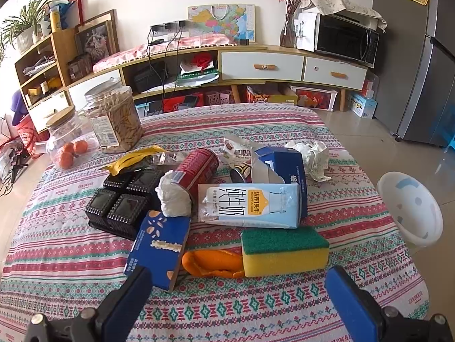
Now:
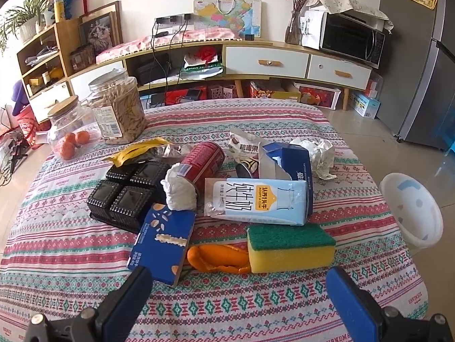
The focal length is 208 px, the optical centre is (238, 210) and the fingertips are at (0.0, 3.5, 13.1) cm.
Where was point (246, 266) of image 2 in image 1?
[240, 270]
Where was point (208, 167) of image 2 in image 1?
[201, 173]
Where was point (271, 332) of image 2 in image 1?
[267, 335]
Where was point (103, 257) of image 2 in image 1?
[102, 264]
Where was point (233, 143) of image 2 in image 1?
[227, 149]
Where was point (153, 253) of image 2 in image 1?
[149, 259]
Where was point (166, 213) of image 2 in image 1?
[161, 220]
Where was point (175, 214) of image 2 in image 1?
[170, 221]
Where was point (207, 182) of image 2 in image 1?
[200, 188]
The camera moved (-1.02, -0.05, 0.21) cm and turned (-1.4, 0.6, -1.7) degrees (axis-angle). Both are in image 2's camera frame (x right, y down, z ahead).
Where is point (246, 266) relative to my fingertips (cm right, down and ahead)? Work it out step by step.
In image 1: (240, 270)
Lens distortion: small
Corrected for the turn = (240, 270) rotated by (1.4, -0.6, 1.7) degrees = (236, 265)
Parallax in x = 236 − 246 = -10 px
Pixels from centre = 236 − 238 = -2 px
Depth = (focal length × move right − pixels from centre × move ahead) / parallax = (208 × (-1.02) − (-2) × 0.21) / (-10) = (-212.16 − (-0.42)) / (-10) = -211.74 / (-10) = 21.2 cm
Right of the camera ≈ 0.8 cm
Down from the camera ≈ 5.9 cm
Offset = (right, down, depth) − fingertips = (0.8, 5.9, 21.2) − (0.0, 3.5, 13.1) = (0.8, 2.4, 8.1) cm
Between the fingers? no
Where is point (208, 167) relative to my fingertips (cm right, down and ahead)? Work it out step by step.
In image 1: (201, 173)
Lens distortion: small
Corrected for the turn = (201, 173) rotated by (1.4, -0.6, 1.7) degrees = (200, 167)
Parallax in x = 200 − 208 = -8 px, too small to triangulate
Estimated depth ≈ 27.4 cm
Right of the camera ≈ -4.1 cm
Down from the camera ≈ -5.7 cm
Offset = (right, down, depth) − fingertips = (-4.1, -5.7, 27.4) − (0.0, 3.5, 13.1) = (-4.1, -9.2, 14.3) cm
Between the fingers? no
